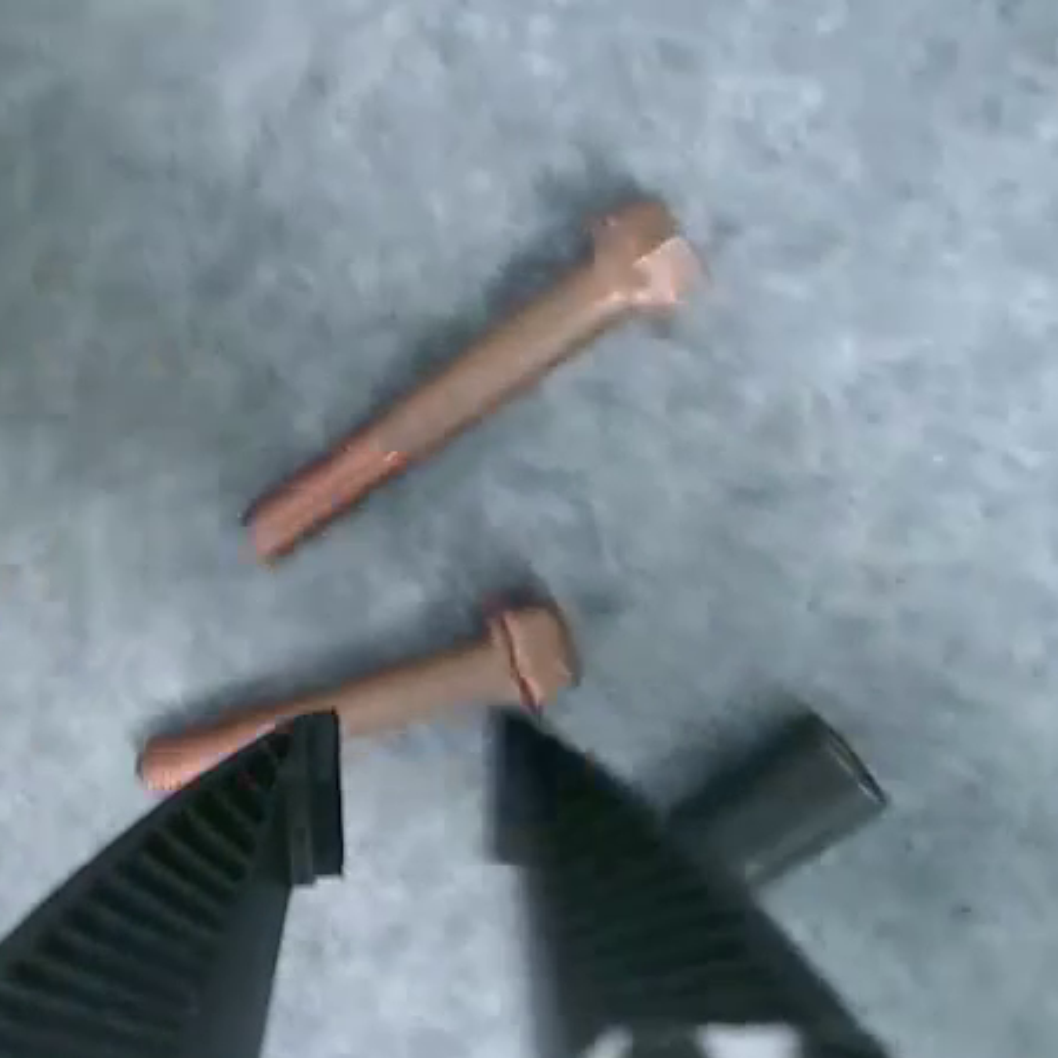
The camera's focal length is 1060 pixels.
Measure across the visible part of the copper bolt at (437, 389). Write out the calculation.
Real size ≈ 7.2 cm
Edge pixels: (257, 503), (681, 236)
Size in pixels = √((681 - 257)² + (503 - 236)²) = 501 px
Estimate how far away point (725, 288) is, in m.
0.151
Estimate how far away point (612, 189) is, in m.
0.148
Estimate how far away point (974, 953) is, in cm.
18.7
